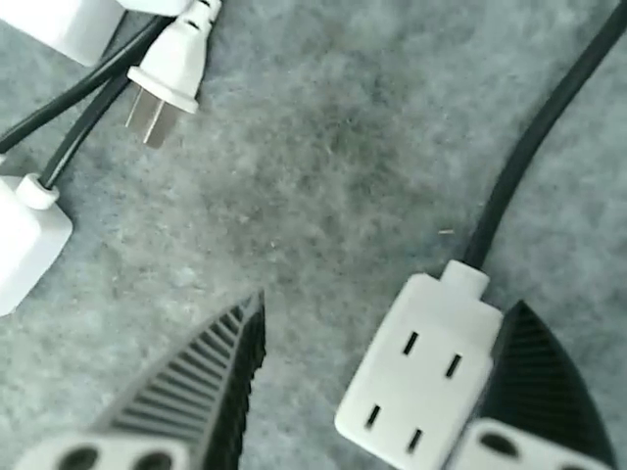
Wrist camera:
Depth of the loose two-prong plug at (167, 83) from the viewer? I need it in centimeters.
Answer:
about 13.5 centimeters
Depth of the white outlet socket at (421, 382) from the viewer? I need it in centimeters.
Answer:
about 11.4 centimeters
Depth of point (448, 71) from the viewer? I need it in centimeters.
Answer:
about 12.7 centimeters
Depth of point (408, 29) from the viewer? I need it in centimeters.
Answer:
about 12.9 centimeters
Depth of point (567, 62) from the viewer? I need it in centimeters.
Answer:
about 12.0 centimeters
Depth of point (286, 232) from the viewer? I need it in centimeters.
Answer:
about 14.0 centimeters
